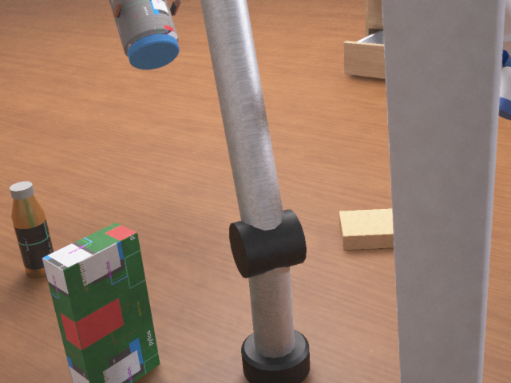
Of the box at pixel <103, 307> and the bottle at pixel <30, 229>, the camera is closer to the box.
The distance from the camera to the jar at pixel <147, 33> is 98 cm.
Pixel <476, 324> sits 38 cm from the camera.
The 3D distance between pixel <167, 178> and the box at pixel <103, 307> comes to 57 cm.
